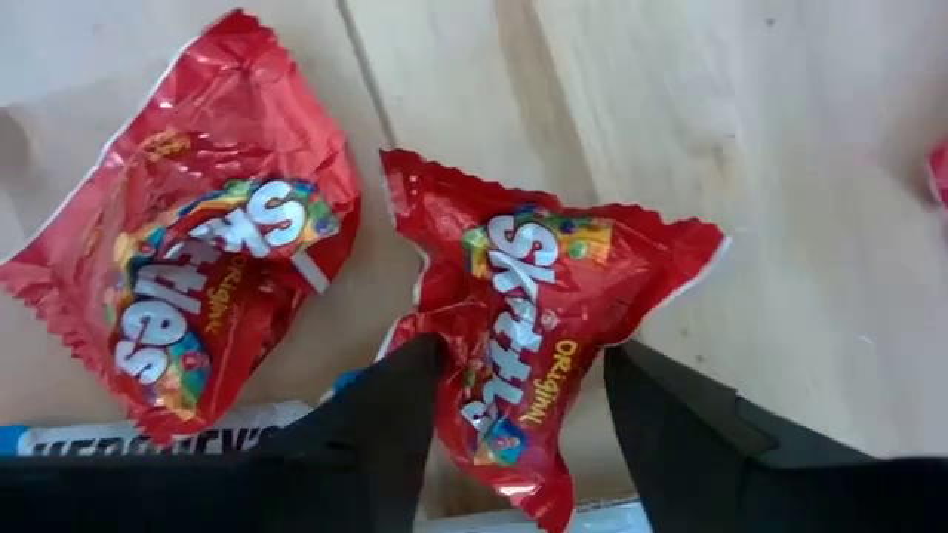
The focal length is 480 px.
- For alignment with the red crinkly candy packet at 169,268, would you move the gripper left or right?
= left
